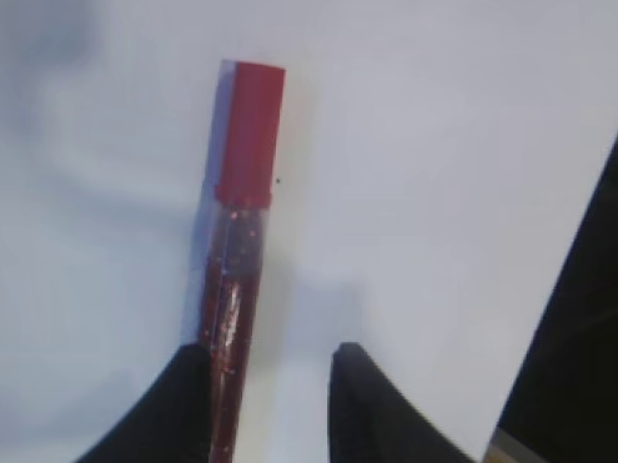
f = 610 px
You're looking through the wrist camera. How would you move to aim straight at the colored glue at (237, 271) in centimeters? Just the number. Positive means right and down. (-0.8, -1.0)
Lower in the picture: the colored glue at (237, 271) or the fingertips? the fingertips
